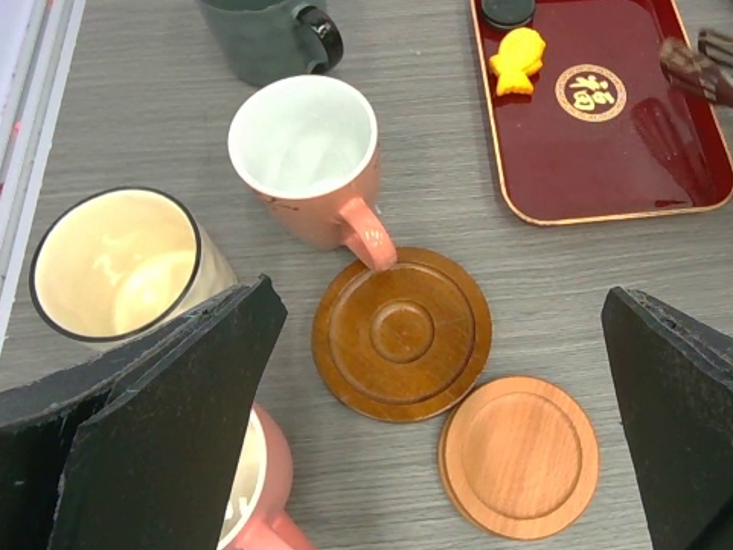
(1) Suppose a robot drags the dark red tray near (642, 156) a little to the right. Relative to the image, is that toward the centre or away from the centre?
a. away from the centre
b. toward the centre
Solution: a
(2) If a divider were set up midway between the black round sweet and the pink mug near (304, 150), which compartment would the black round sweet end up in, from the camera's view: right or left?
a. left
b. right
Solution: b
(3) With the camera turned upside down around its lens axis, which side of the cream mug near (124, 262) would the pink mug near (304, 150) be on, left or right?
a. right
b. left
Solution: b
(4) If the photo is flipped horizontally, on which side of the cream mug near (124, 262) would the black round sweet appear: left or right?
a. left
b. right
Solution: a
